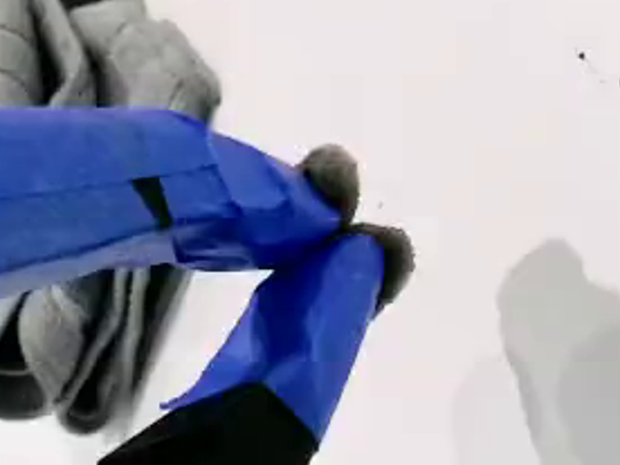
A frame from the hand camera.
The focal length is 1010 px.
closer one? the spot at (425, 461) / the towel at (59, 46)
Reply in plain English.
Checking the spot at (425, 461) against the towel at (59, 46), the one with less depth is the spot at (425, 461).

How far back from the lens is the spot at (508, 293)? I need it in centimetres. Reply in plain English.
Measured from the camera, the spot at (508, 293) is 15.7 centimeters away.

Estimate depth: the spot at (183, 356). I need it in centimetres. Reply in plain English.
Relative to the camera, the spot at (183, 356) sits at a depth of 29.7 centimeters.

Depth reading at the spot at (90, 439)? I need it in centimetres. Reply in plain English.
Relative to the camera, the spot at (90, 439) sits at a depth of 36.3 centimeters.

